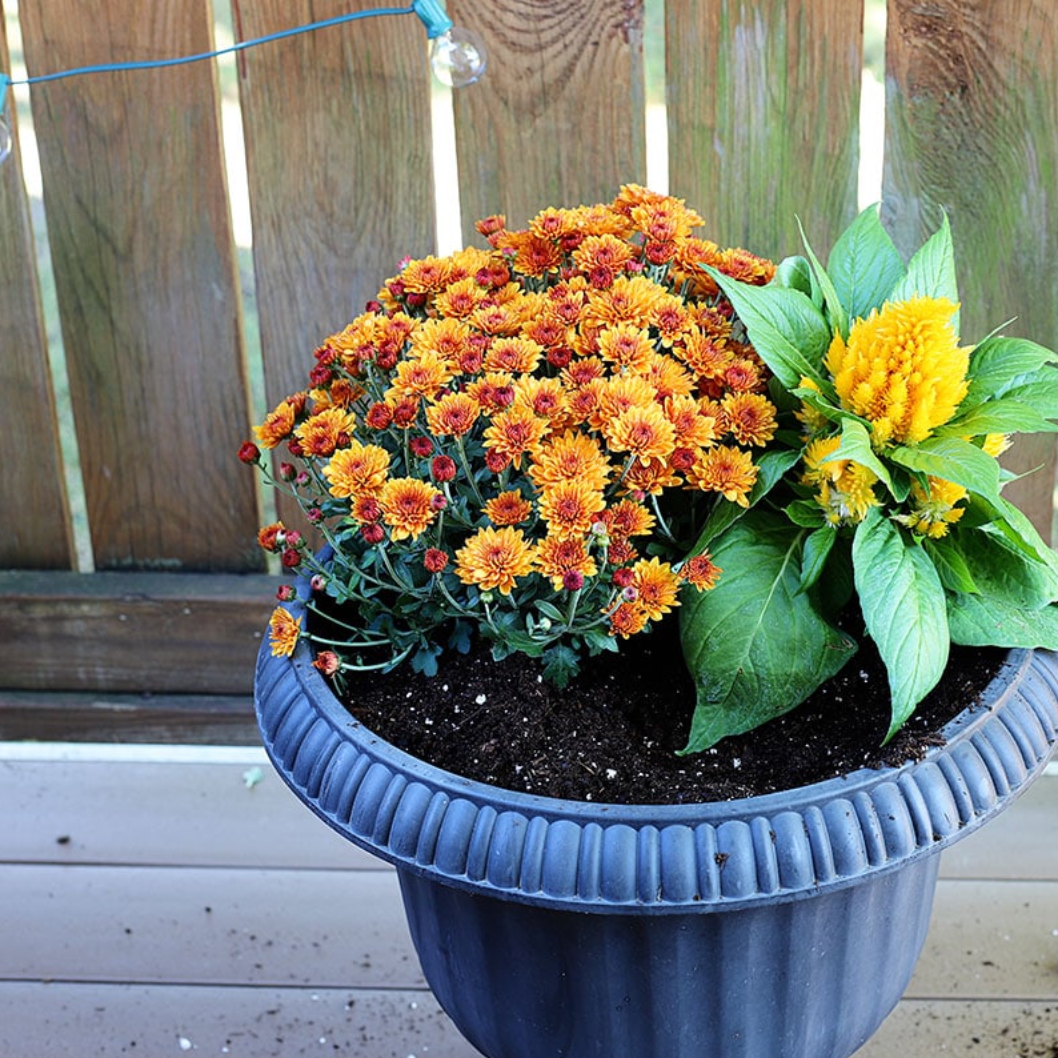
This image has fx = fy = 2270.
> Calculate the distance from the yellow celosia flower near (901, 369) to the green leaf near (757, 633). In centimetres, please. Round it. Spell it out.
Fifteen centimetres.
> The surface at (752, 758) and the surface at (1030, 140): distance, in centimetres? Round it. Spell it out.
Fifty-two centimetres.
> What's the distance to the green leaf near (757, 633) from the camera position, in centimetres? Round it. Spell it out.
One hundred nine centimetres.
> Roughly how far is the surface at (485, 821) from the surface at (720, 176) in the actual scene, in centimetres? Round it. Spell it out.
Fifty-five centimetres.
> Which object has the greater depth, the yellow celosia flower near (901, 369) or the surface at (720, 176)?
The surface at (720, 176).
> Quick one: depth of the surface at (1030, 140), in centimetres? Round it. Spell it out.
One hundred forty-two centimetres.
